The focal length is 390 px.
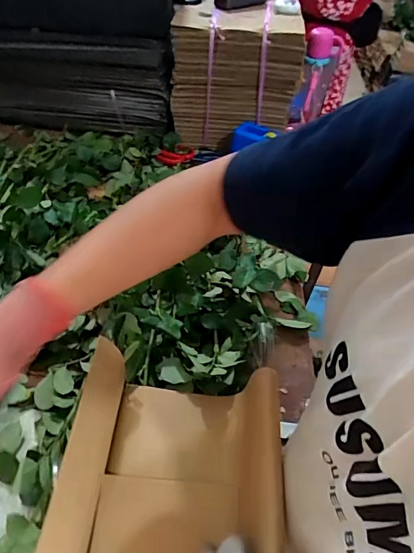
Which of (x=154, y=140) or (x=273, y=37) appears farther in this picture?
(x=154, y=140)

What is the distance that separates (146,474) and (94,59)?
2.885ft

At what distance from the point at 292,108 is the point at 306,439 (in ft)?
3.498

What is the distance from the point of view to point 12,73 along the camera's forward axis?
914 millimetres

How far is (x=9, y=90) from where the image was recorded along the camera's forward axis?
96.0cm

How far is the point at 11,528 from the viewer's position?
0.395 meters

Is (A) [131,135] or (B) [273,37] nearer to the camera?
(B) [273,37]

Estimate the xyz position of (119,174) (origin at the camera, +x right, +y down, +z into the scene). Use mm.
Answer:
(-208, -243, 905)

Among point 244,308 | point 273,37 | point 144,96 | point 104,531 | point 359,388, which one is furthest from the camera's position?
point 144,96

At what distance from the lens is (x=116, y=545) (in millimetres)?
361

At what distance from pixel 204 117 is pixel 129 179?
26.2cm

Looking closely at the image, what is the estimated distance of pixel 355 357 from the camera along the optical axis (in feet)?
0.849

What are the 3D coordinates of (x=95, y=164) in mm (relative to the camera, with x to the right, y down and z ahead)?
(-261, -263, 888)

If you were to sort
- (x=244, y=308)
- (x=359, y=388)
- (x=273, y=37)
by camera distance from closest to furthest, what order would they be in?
1. (x=359, y=388)
2. (x=244, y=308)
3. (x=273, y=37)

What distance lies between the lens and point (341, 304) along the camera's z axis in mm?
293

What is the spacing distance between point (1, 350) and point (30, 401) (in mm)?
289

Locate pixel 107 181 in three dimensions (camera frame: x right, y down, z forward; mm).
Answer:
(-239, -226, 908)

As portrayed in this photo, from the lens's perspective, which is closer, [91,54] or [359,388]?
[359,388]

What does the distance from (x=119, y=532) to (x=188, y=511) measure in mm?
69

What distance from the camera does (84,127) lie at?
104.7 centimetres

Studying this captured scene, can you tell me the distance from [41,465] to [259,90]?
87.2 centimetres

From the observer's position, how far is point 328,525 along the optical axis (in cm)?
28.3

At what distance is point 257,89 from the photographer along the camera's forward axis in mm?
920
